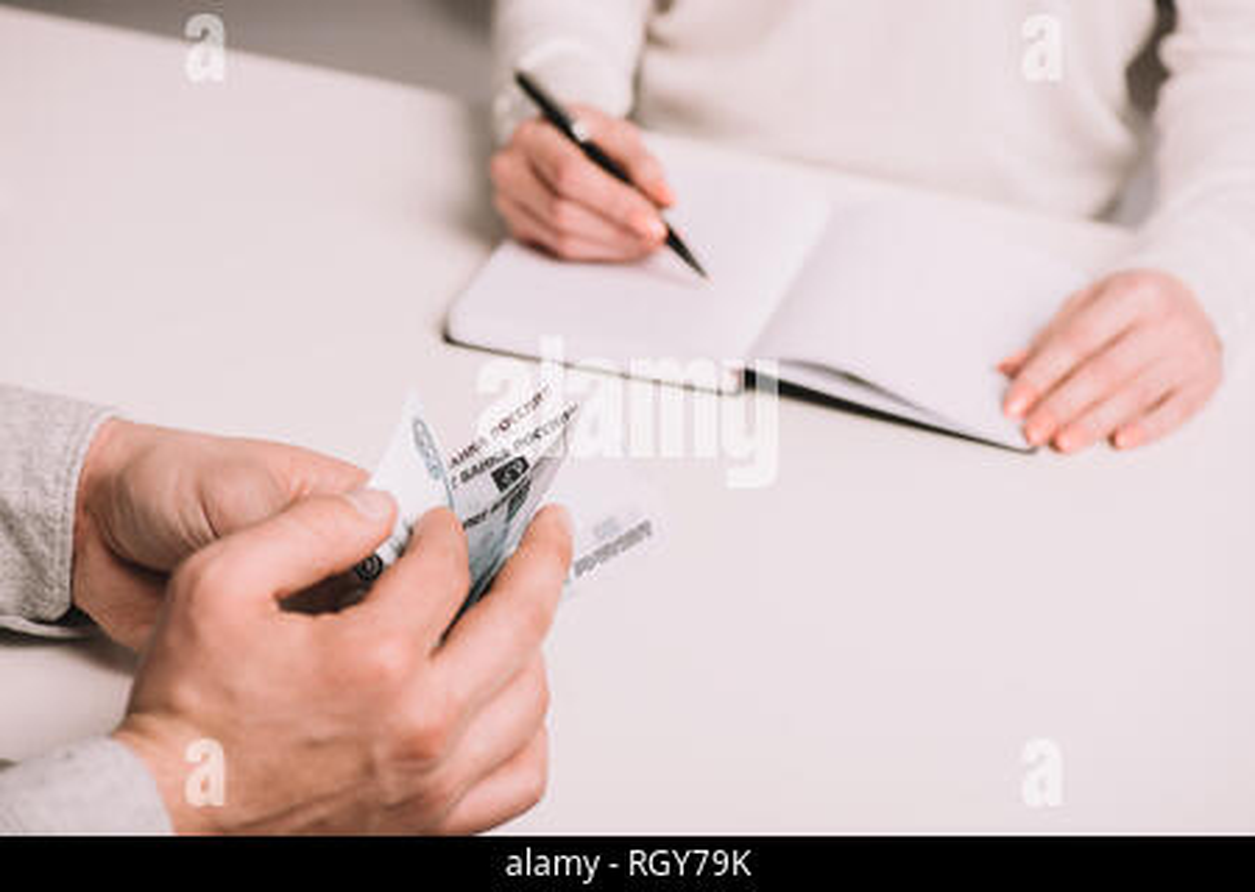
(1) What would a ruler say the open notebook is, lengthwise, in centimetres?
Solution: around 25.3 centimeters
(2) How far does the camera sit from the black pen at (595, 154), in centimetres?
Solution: around 87.5 centimeters
